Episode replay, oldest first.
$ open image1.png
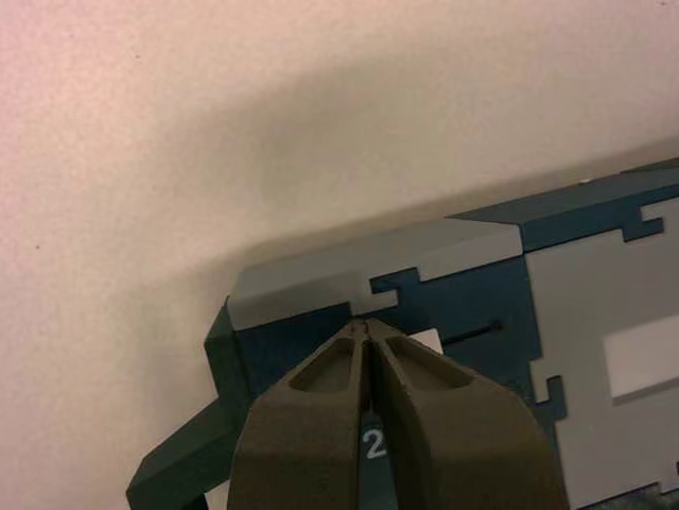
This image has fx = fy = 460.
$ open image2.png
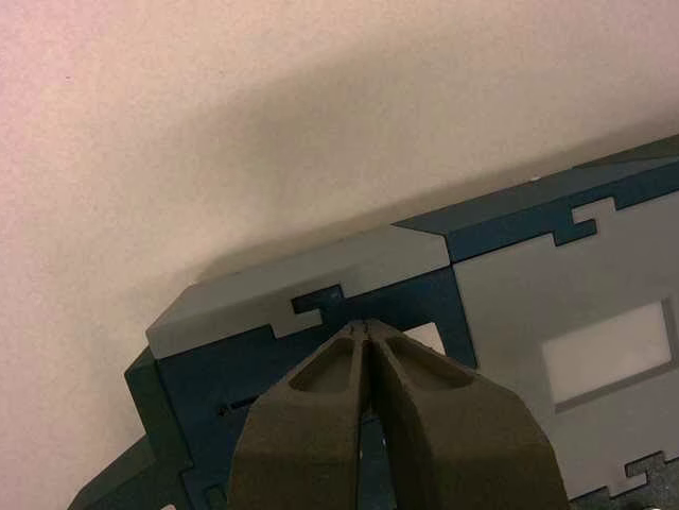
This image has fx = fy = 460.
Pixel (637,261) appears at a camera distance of 16 cm.
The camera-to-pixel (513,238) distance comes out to 15 cm.
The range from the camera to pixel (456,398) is 9 cm.
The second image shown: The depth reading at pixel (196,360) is 14 cm.
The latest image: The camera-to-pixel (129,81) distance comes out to 21 cm.
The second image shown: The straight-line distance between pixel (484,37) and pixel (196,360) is 21 cm.
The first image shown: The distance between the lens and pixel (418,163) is 23 cm.
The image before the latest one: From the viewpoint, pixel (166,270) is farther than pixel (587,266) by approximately 6 cm.
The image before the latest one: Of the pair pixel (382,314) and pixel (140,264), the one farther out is pixel (140,264).
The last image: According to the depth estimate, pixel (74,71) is 21 cm from the camera.
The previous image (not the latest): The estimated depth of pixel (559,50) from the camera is 24 cm.
